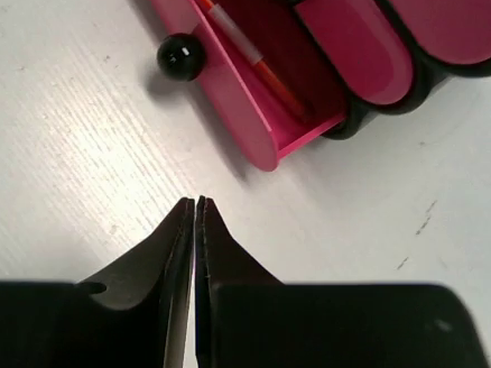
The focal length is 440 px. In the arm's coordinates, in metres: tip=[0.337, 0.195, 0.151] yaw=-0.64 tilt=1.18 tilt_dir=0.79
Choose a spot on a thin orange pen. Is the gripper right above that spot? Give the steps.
Thin orange pen: pixel (297, 108)
Spot straight below the gripper: (135, 241)
Gap right in the picture ≈ 0.106 m
Gap up in the picture ≈ 0.095 m
Picture right, in the arm's axes = (cos(yaw), sin(yaw)) = (cos(-0.64), sin(-0.64)) = (0.802, -0.597)
Picture up, in the arm's axes = (-sin(yaw), cos(yaw)) = (0.597, 0.802)
Move = gap right · picture right + gap up · picture up = 0.106 · (0.802, -0.597) + 0.095 · (0.597, 0.802) = (0.142, 0.013) m
Target = tip + move = (0.337, 0.195) + (0.142, 0.013) = (0.479, 0.208) m
Distance to move = √(0.142² + 0.013²) = 0.143 m
Lined up (within 0.02 m)? 0.143 ≥ 0.02, so no
